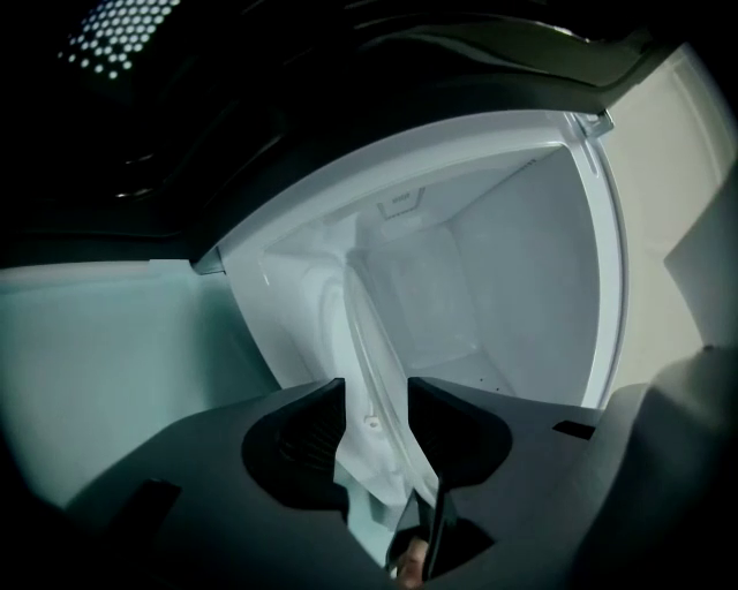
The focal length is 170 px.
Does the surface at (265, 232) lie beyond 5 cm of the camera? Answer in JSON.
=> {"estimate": true}
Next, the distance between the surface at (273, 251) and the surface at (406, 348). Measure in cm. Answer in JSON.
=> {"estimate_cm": 32.6}
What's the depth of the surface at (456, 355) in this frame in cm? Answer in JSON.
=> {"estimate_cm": 34.3}
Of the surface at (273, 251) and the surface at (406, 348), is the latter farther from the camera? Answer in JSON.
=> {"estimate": true}
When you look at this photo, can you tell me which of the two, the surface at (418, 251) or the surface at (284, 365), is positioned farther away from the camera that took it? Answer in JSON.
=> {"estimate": "surface at (418, 251)"}
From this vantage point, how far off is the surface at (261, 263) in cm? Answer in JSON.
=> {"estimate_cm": 8.5}
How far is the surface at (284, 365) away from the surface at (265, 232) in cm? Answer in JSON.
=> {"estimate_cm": 8.0}
